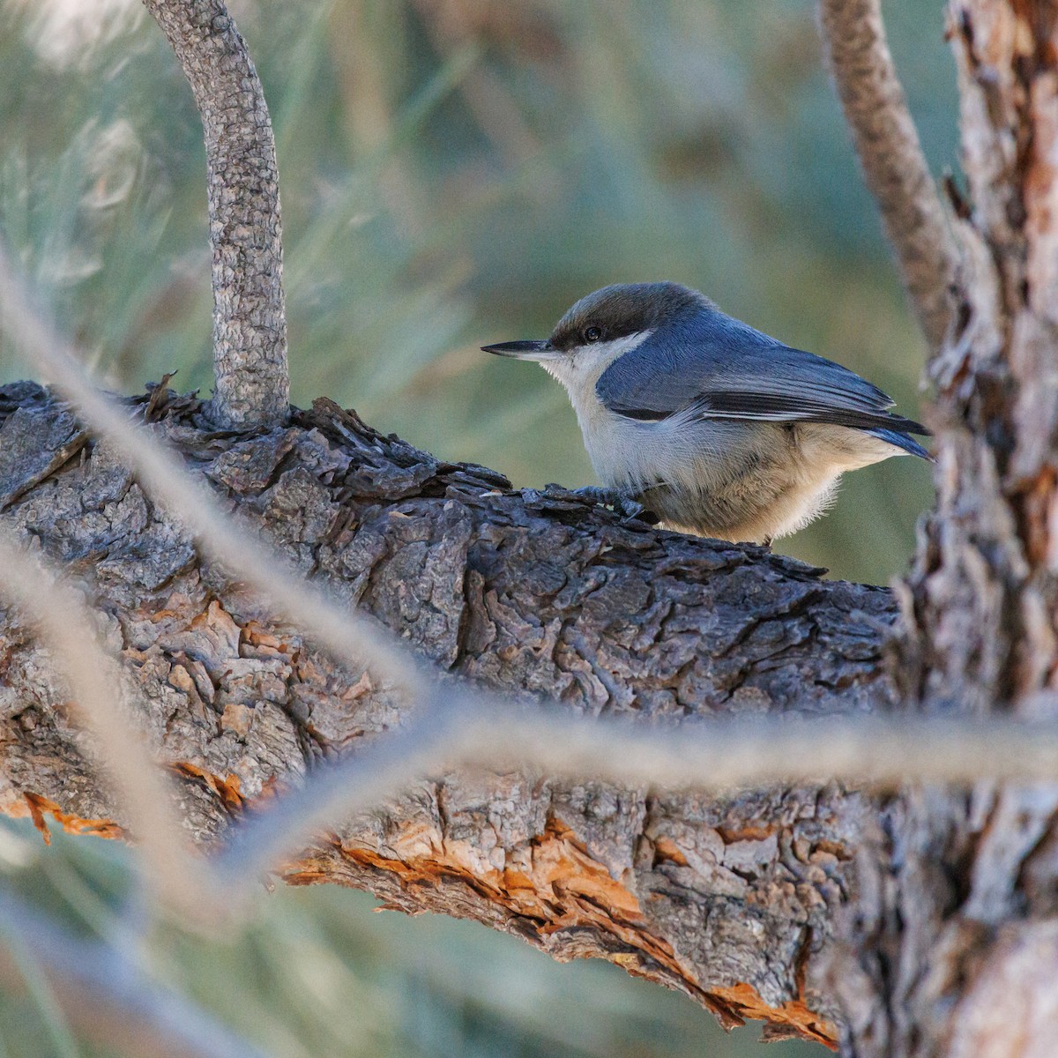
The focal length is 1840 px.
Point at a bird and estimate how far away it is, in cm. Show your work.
Position in the image: (710, 413)
Edges: (481, 346), (929, 457)
Size in pixels = sqrt((929 - 481)**2 + (457 - 346)**2) = 462 px
Real size ~ 9.7 cm
Distance from the camera = focal length * real size / size in pixels = 1840 * 9.7 / 462 = 38.6 cm
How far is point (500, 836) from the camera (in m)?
0.269
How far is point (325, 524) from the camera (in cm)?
28.8
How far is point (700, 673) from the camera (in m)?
0.274
